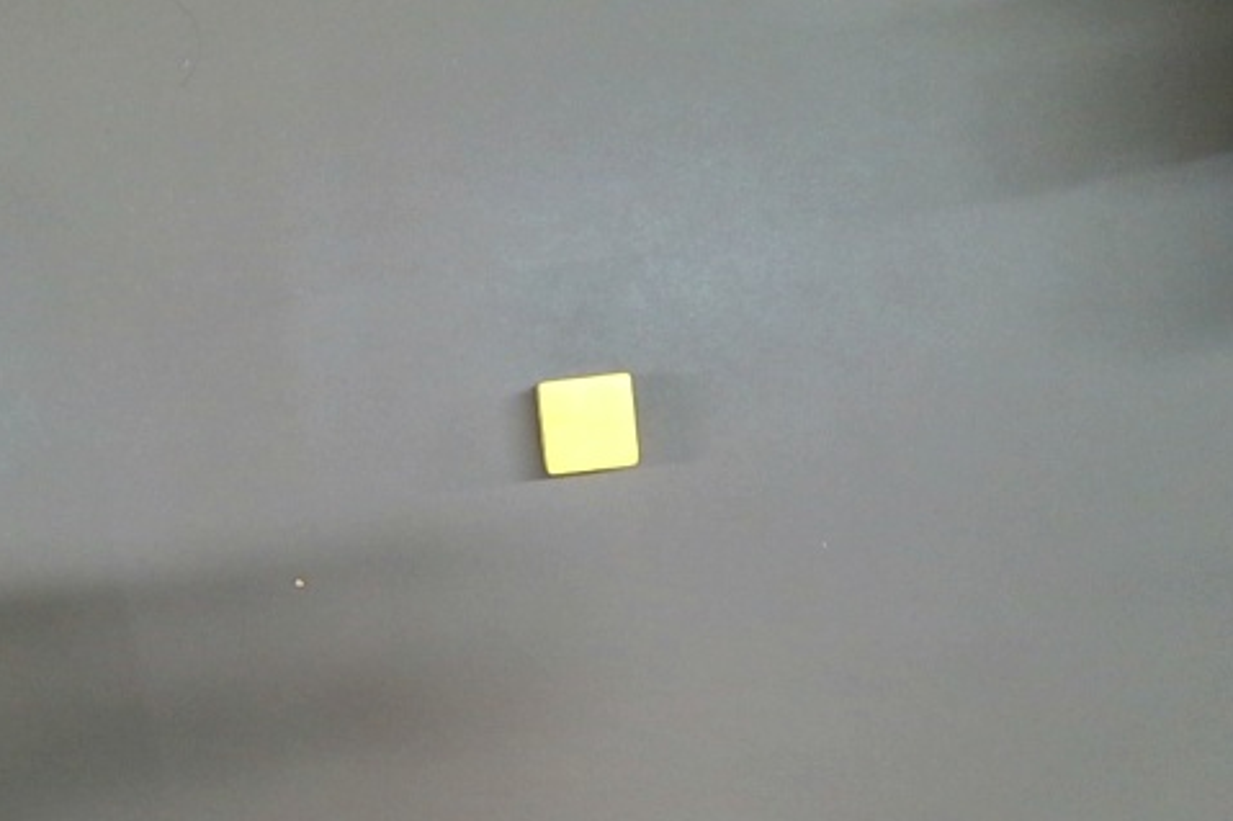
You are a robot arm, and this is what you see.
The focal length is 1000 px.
- the yellow block how wide
Options: 49 millimetres | 22 millimetres | 10 millimetres | 107 millimetres
- 49 millimetres
- Need depth of the yellow block from the camera.
Options: 888 millimetres | 528 millimetres | 1493 millimetres
- 528 millimetres
